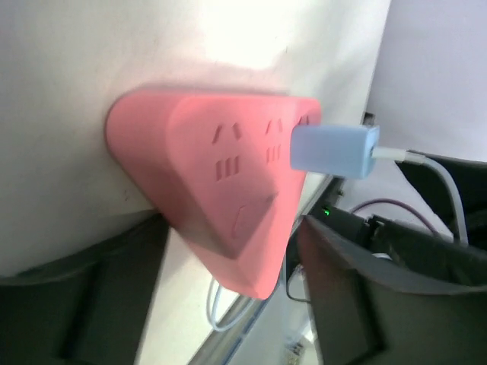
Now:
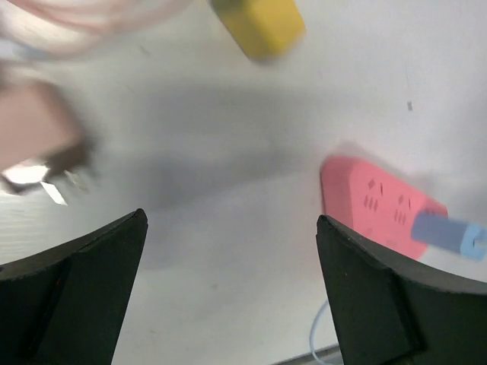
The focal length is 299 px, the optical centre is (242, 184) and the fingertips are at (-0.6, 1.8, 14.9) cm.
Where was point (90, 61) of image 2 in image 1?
out of view
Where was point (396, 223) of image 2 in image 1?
[270, 164]
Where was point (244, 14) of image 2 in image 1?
out of view
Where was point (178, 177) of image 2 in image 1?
out of view
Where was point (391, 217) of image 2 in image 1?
[263, 163]
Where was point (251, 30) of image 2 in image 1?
out of view
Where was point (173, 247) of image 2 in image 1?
out of view
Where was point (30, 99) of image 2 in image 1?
out of view
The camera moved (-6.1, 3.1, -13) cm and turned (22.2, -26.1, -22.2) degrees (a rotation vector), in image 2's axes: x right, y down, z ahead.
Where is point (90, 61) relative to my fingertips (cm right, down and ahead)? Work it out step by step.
In image 1: out of view, so can't triangulate
Depth ≈ 16.2 cm
Right of the camera ≈ -8.4 cm
Down from the camera ≈ -6.8 cm
Offset = (right, down, depth) − fingertips = (-8.4, -6.8, 16.2) − (-0.6, 1.8, 14.9) = (-7.8, -8.6, 1.3) cm
Is that point where the fingertips would close? no
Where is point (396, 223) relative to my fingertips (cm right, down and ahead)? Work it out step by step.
In image 1: (270, 164)
Lens distortion: small
Without the rotation = (270, 164) rotated by (-22.2, 26.1, 22.2) degrees = (411, 336)
Parallax in y = 336 − 223 = 113 px
Pixels from centre = 336 − 184 = 152 px
Depth = (focal length × move down − pixels from centre × move ahead) / parallax = (299 × 3.1 − 152 × (-13)) / 113 = (926.9 − (-1976)) / 113 = 2902.9 / 113 = 25.7 cm
Right of the camera ≈ 13.4 cm
Down from the camera ≈ 3.4 cm
Offset = (right, down, depth) − fingertips = (13.4, 3.4, 25.7) − (-0.6, 1.8, 14.9) = (14.0, 1.6, 10.8) cm
Is that point where the fingertips would close? no
